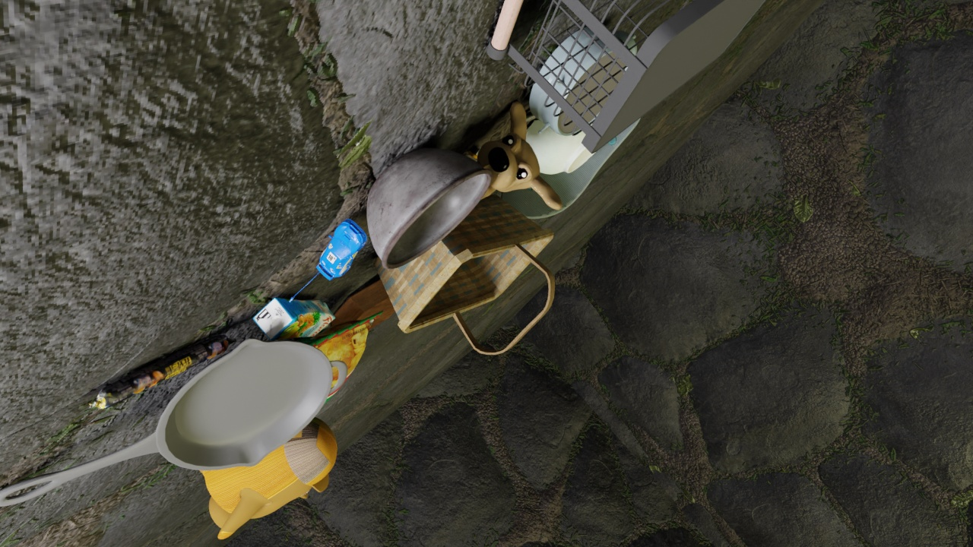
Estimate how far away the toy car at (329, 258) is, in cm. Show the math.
Endpoints: (347, 219), (294, 299)
Physical size ~ 9.9 cm
Size in pixels = sqrt((347 - 294)**2 + (299 - 219)**2) = 96 px
Focal length ~ 700 px
Depth = focal length * physical size / size in pixels = 700 * 9.9 / 96 = 72.2 cm
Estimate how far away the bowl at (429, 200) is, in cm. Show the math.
Endpoints: (381, 263), (485, 167)
Physical size ~ 14.4 cm
Size in pixels = sqrt((485 - 381)**2 + (263 - 167)**2) = 142 px
Depth = focal length * physical size / size in pixels = 700 * 14.4 / 142 = 71.0 cm
